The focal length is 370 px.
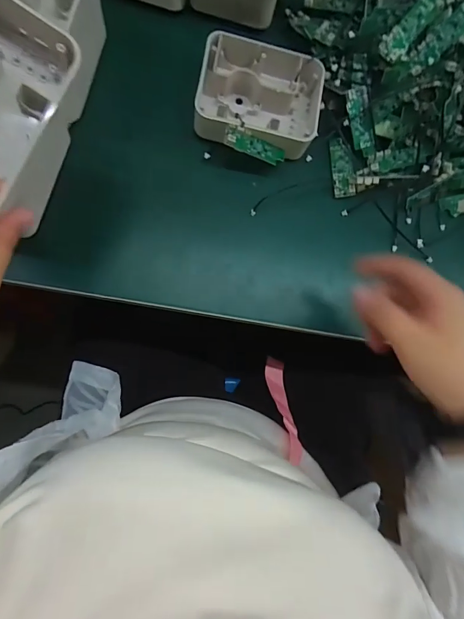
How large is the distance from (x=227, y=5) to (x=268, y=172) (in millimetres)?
192

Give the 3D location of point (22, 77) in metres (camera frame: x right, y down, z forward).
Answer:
(-0.143, -0.159, 0.249)

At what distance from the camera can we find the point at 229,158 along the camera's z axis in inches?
15.78

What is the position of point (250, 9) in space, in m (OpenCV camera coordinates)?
(0.020, -0.336, 0.409)

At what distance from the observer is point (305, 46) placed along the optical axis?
42.9 centimetres

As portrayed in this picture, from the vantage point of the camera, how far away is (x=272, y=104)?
1.298 feet

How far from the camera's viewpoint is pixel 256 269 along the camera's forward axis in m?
0.40

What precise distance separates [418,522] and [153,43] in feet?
1.79

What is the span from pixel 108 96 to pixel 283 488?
0.41 meters

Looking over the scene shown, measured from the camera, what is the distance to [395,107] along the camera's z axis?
0.39m

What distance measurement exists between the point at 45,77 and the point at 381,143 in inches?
13.55

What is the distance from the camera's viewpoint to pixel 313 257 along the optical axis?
1.328ft

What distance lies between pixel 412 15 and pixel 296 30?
0.12 metres

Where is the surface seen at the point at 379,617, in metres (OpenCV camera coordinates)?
(0.083, 0.173, 0.205)

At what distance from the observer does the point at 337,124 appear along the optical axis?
414 mm

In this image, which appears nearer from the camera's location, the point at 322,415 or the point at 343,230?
the point at 343,230

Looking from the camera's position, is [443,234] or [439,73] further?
[443,234]

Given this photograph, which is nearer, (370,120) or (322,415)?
(370,120)

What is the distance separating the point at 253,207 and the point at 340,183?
104 millimetres

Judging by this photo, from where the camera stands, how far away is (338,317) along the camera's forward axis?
40.3cm

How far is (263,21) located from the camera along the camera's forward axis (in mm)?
417
